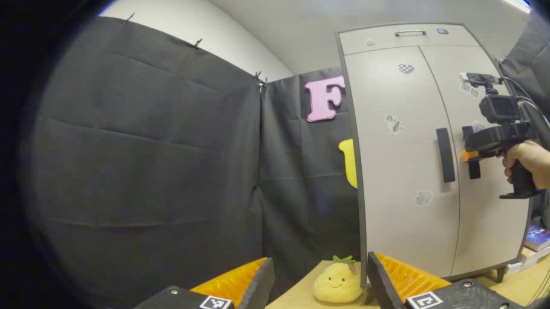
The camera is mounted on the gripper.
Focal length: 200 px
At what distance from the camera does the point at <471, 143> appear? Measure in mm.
264 mm
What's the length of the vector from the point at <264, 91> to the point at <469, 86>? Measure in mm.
1340 mm
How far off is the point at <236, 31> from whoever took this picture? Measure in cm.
184.9 cm
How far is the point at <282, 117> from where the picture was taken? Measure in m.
1.316 m
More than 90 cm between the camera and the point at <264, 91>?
Yes
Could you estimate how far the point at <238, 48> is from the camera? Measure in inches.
72.7 in
